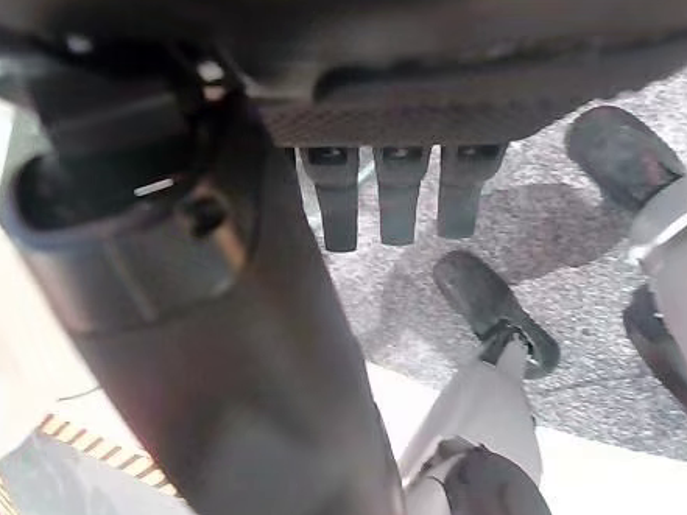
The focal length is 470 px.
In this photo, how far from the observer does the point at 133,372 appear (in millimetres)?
68

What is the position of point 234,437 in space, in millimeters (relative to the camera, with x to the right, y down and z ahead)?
(-17, 29, 74)

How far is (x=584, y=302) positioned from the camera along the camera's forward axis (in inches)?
22.65

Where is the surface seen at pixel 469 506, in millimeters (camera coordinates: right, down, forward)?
(76, 150, 278)

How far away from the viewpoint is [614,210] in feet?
1.786

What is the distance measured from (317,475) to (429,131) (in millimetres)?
59

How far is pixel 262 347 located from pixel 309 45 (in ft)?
0.137

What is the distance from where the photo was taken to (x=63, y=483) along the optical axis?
1.297m

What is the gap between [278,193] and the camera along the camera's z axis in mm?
70

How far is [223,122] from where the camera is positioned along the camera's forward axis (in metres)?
0.065

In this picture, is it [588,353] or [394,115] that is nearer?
[394,115]

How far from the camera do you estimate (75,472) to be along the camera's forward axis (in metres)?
1.250

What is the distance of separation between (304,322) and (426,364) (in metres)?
0.643

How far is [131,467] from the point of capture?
44.13 inches

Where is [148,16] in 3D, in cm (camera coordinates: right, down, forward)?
(-2.3, -2.8, 5.7)

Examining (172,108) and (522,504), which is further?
(522,504)

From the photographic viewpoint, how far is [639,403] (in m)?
0.578

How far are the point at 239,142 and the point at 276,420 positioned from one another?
43 mm

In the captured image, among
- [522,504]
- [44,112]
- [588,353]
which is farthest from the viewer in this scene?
[588,353]

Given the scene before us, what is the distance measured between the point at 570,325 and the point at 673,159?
8.66 inches

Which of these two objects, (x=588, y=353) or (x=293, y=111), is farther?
(x=588, y=353)

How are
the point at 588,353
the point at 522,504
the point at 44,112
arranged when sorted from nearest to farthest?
the point at 44,112, the point at 522,504, the point at 588,353

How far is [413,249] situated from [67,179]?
0.612 meters
